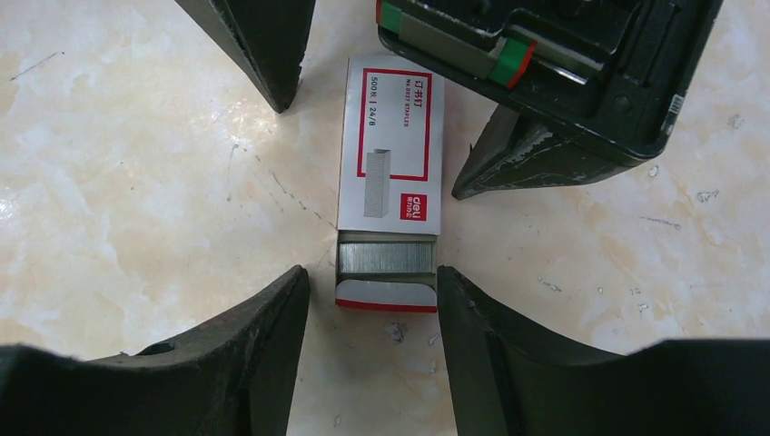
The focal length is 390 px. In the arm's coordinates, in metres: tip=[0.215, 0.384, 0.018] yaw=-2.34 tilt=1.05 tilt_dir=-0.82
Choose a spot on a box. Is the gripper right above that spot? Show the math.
Box: pixel (389, 215)
Going straight down, the gripper lands at: (374, 274)
Error right in the image ≈ 0.005 m
Error up in the image ≈ 0.022 m
Image right, in the arm's axes = (cos(yaw), sin(yaw)) = (cos(-2.34), sin(-2.34)) = (-0.696, -0.718)
Image up, in the arm's axes = (-sin(yaw), cos(yaw)) = (0.718, -0.696)
Move = error right × image right + error up × image up = 0.005 × (-0.696, -0.718) + 0.022 × (0.718, -0.696) = (0.012, -0.019) m
New position = tip + move = (0.215, 0.384) + (0.012, -0.019) = (0.227, 0.365) m
Distance to move = √(0.012² + (-0.019)²) = 0.022 m
Lined up (within 0.02 m)? 0.022 ≥ 0.02, so no
